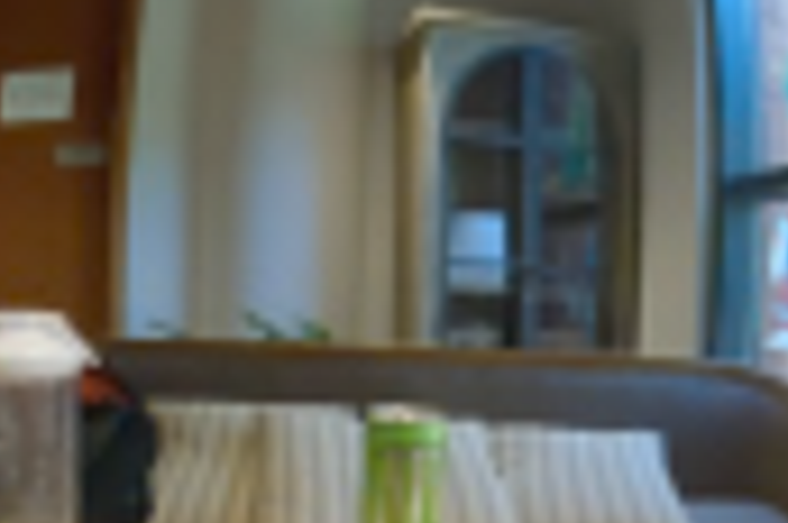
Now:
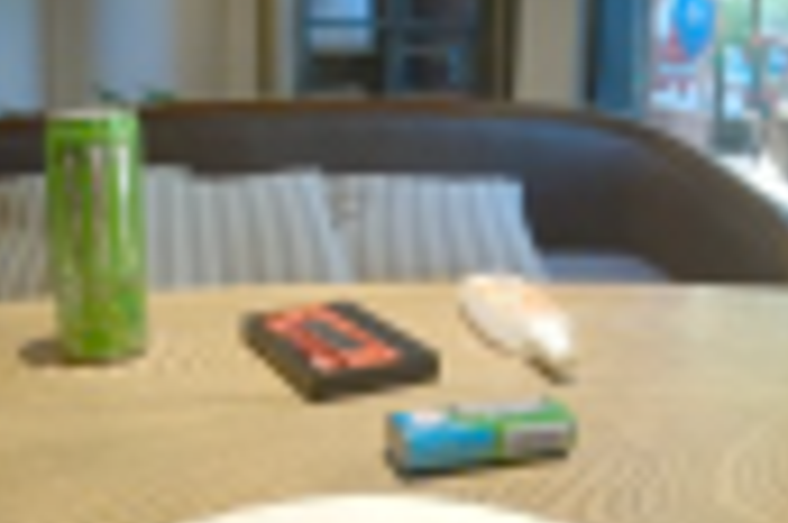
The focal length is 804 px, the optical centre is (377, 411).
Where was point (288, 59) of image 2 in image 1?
[429, 297]
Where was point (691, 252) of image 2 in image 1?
out of view
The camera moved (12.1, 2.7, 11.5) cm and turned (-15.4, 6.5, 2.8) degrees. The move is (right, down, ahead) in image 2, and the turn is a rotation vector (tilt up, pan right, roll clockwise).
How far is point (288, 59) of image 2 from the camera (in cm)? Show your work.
Same point in image 1: (429, 297)
Lens distortion: too large to triangulate
Depth ≈ 238.1 cm
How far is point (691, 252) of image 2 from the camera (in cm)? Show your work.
Same point in image 1: out of view, so can't triangulate
Depth ≈ 135.4 cm
